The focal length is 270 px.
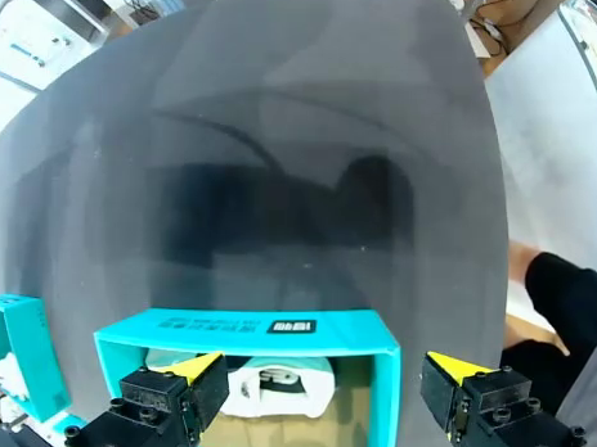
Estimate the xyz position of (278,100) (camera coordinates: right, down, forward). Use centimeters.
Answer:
(-3.4, -19.3, 39.7)

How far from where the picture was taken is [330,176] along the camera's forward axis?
38.1 cm

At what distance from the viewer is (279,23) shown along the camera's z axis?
41.0 centimetres

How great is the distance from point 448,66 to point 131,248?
0.637 m

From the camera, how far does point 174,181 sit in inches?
16.03

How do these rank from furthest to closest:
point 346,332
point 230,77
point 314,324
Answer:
point 230,77 → point 314,324 → point 346,332

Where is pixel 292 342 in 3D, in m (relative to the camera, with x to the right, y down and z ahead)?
(-0.008, 0.119, 0.255)

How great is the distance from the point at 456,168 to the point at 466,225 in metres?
0.089

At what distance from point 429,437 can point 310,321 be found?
0.336 metres

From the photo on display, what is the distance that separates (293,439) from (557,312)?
60.9 cm

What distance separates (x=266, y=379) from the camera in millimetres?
310

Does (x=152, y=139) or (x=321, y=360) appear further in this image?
(x=152, y=139)

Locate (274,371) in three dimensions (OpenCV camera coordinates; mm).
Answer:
(-34, 188, 310)

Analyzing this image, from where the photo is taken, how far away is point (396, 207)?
0.368 m

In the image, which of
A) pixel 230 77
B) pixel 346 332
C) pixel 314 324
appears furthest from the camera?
pixel 230 77

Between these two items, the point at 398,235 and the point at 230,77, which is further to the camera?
the point at 230,77

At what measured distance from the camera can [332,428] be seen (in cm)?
34.9

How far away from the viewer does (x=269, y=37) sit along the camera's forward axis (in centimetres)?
40.9

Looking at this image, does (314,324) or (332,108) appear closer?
(314,324)

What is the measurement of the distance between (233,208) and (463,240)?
34.7 centimetres

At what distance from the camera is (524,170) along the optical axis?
76.3cm

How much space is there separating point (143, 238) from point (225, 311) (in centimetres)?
19.0

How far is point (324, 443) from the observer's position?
34.6cm
